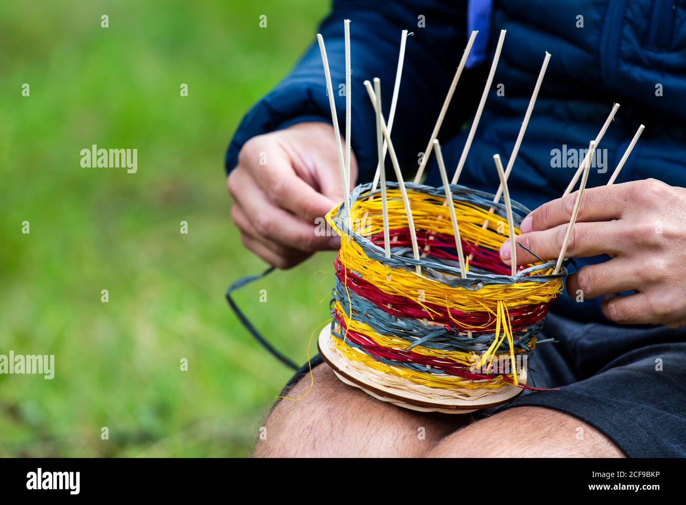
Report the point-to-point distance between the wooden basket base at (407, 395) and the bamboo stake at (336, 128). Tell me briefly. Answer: Around 18.5 centimeters, point to point.
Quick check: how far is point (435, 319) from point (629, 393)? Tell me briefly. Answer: Looks like 15.3 centimeters.
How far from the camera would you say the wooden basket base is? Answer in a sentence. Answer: The depth is 77.8 centimeters.
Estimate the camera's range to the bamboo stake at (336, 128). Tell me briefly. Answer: Depth: 76.9 centimeters.
